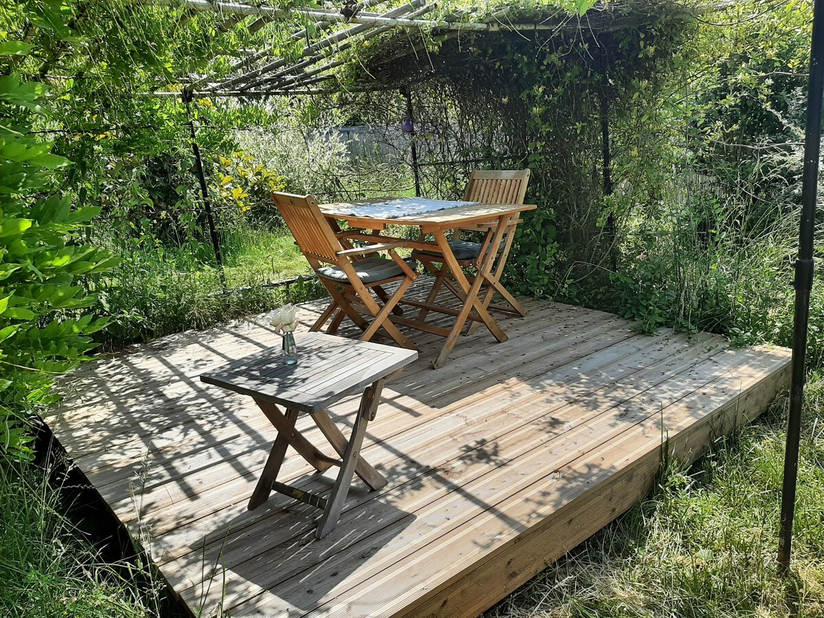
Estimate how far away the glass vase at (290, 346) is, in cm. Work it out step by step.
Edges: (286, 331), (292, 364)
Physical span ≈ 13.5 cm
Span in the image = sqrt((292 - 286)^2 + (364 - 331)^2) = 34 px
Focal length ≈ 600 px
Depth = focal length * physical span / span in the image = 600 * 13.5 / 34 = 238.2 cm
